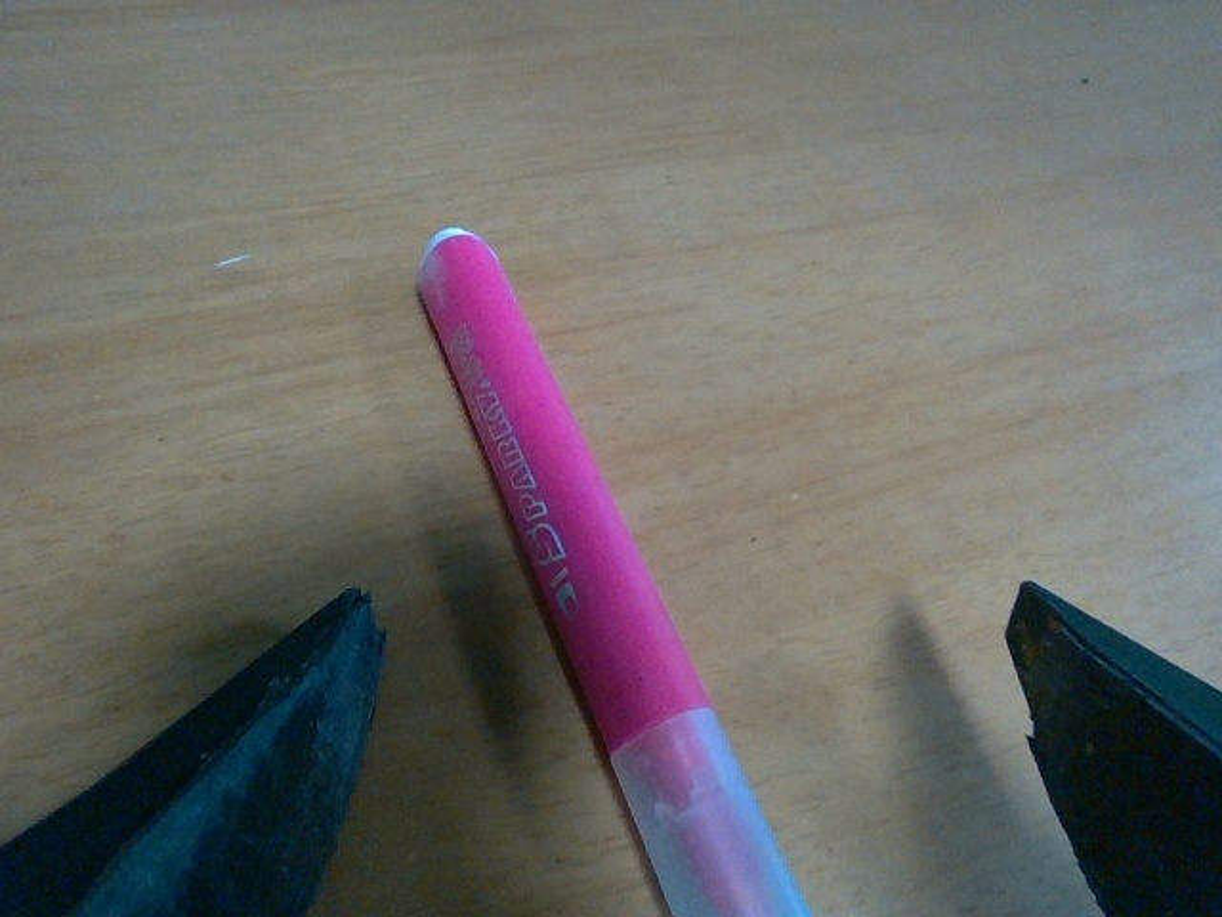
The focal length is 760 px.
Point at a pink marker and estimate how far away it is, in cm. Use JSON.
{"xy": [715, 854], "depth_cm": 8.6}
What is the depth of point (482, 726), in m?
0.101
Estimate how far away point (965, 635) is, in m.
0.120
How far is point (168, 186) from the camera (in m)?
0.151
